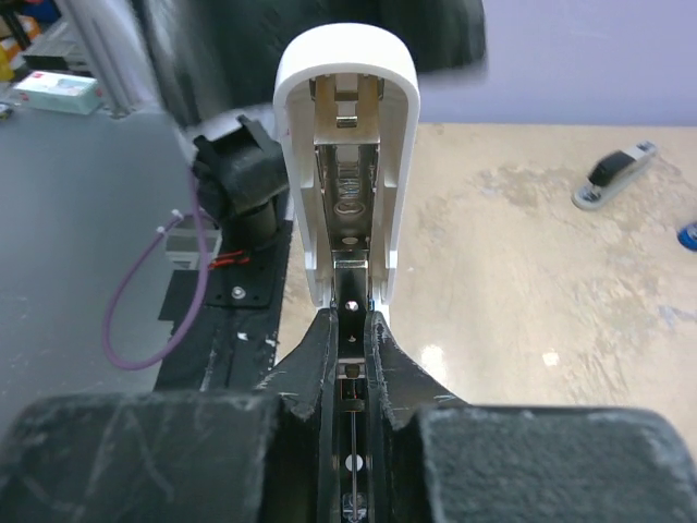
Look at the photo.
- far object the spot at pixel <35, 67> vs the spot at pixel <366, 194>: The spot at pixel <35, 67>.
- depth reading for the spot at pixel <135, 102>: 0.673m.
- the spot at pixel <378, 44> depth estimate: 0.082m.
